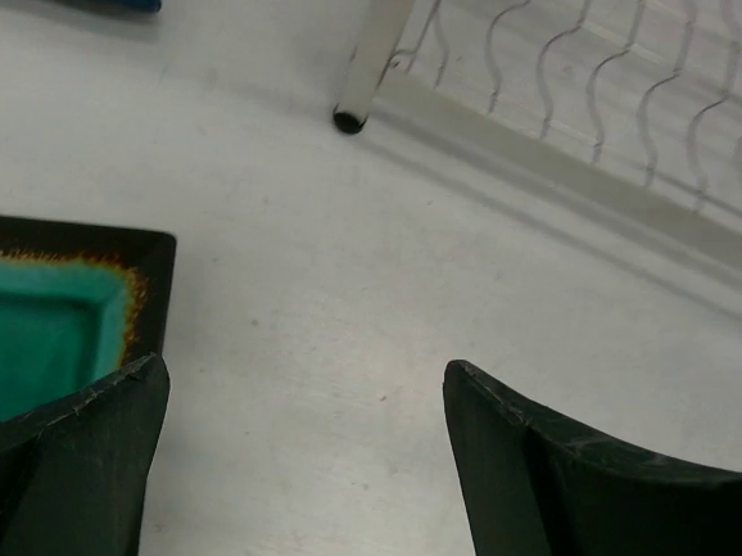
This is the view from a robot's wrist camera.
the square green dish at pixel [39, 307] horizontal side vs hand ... left
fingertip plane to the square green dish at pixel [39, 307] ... 10 cm
